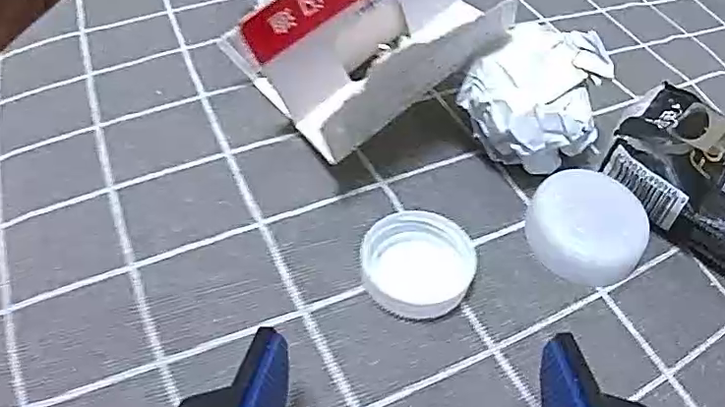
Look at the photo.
Q1. Which vertical line of a 3x3 composition grid lies farther from the white round cap at 586,224: left or right? Format: JSON
A1. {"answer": "left"}

Q2. Shifting the black packet at 711,187 which way, right or left in the camera view, would widen the horizontal gap between it and the crumpled foil ball at 535,104? Format: JSON
A2. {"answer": "right"}

Q3. If this photo were mirrored left-to-right, would the white round cap at 586,224 then appear to the left of the black packet at 711,187? Format: JSON
A3. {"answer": "no"}

Q4. If the goal is to get the crumpled foil ball at 535,104 farther from the photo's vertical midline, should I tap its right or left side? Format: JSON
A4. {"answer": "left"}

